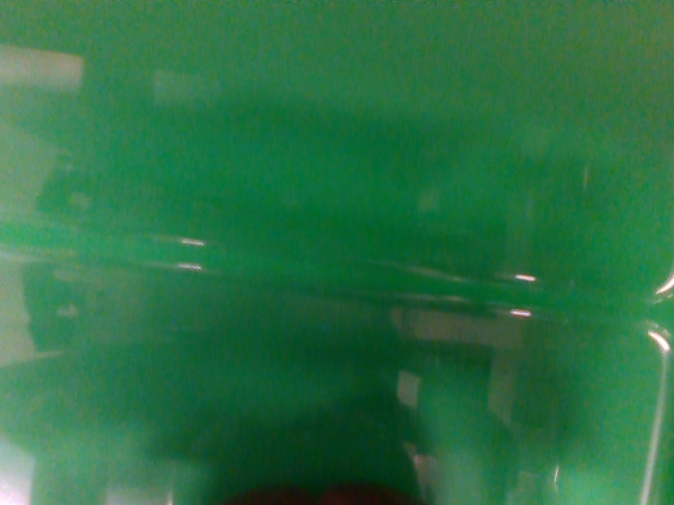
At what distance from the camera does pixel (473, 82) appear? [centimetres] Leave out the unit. 14.7
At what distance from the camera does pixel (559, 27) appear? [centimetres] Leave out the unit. 14.8
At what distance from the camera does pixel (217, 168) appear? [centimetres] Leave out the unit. 14.2
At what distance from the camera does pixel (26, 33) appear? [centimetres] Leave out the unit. 13.6
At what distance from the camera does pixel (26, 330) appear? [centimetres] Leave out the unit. 13.9
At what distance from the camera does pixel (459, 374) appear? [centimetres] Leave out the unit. 15.2
